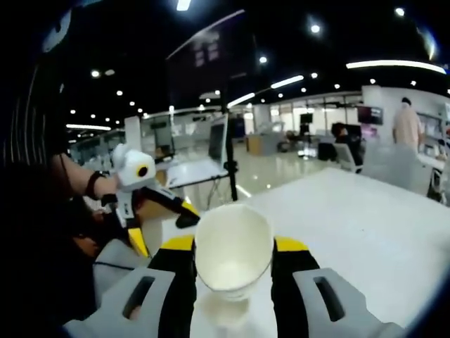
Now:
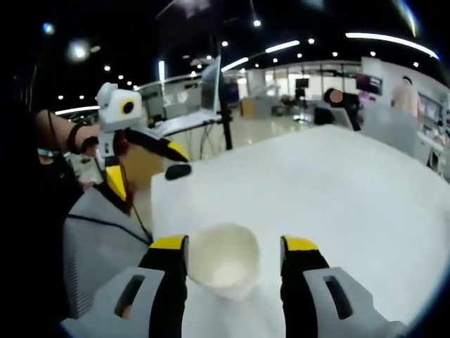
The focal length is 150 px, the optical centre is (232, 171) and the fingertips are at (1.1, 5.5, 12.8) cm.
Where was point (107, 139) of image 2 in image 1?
[126, 198]
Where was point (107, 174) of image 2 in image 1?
[129, 235]
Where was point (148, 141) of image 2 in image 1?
[163, 199]
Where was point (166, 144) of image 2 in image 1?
[180, 204]
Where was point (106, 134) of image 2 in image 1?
[124, 193]
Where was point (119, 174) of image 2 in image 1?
[140, 236]
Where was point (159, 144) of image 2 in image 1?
[174, 202]
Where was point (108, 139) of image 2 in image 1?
[127, 199]
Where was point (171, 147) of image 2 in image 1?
[184, 207]
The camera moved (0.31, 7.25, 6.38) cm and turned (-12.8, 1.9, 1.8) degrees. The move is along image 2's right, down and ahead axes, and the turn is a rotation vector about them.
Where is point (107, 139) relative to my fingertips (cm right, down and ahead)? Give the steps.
In image 1: (126, 198)
Lens distortion: too large to triangulate
Depth by eye ≈ 17.2 cm
Right of the camera ≈ -19.8 cm
Down from the camera ≈ -5.1 cm
From the fingertips = (right, down, depth) - fingertips = (-19.8, -5.1, 17.2) - (1.1, 5.5, 12.8) = (-20.9, -10.6, 4.4) cm
Would closing now pinch that exact spot? no
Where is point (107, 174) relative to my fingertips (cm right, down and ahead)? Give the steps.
In image 1: (129, 235)
Lens distortion: too large to triangulate
Depth by eye ≈ 14.0 cm
Right of the camera ≈ -15.8 cm
Down from the camera ≈ 0.4 cm
From the fingertips = (right, down, depth) - fingertips = (-15.8, 0.4, 14.0) - (1.1, 5.5, 12.8) = (-16.9, -5.1, 1.2) cm
Would closing now pinch that exact spot? no
